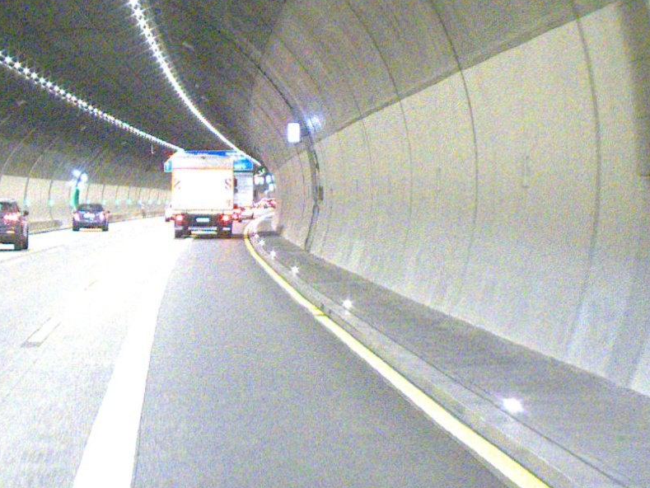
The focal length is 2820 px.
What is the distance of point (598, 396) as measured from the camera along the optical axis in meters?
20.2

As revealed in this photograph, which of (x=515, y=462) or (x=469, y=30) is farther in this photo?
(x=469, y=30)

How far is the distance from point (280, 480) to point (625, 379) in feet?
22.1

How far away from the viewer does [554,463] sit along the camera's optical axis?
1626 centimetres

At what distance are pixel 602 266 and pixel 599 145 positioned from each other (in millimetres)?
1347

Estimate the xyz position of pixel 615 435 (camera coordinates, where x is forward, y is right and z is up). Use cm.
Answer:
(1738, 178, -116)

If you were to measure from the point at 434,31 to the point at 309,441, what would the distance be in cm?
2077

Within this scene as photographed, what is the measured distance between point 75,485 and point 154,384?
802 cm

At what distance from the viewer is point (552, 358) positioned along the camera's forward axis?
81.4 feet

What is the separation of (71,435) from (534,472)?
3.44m

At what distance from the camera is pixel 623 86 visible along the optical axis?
24149 mm

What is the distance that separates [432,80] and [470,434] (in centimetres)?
2377

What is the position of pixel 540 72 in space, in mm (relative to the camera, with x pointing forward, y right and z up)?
(29354, 2220, 1758)

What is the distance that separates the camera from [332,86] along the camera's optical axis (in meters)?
67.8

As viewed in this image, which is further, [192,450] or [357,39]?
[357,39]

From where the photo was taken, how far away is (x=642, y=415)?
61.1 ft

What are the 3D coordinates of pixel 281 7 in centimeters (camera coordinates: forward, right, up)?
(6308, -98, 526)

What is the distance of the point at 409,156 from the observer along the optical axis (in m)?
49.9

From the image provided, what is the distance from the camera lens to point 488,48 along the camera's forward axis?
33368mm

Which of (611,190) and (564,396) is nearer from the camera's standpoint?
(564,396)

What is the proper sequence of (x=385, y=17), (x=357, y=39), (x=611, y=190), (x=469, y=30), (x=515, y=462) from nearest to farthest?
1. (x=515, y=462)
2. (x=611, y=190)
3. (x=469, y=30)
4. (x=385, y=17)
5. (x=357, y=39)

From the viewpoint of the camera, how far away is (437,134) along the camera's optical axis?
43.5 m

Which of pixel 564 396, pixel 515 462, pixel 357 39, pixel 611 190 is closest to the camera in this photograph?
pixel 515 462
